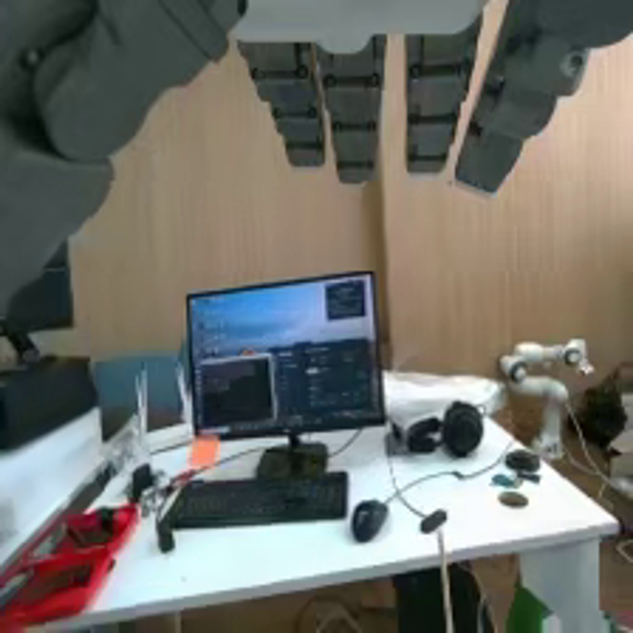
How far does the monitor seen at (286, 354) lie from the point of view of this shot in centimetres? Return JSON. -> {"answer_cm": 108.7}
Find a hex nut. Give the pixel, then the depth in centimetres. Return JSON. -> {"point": null, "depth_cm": null}
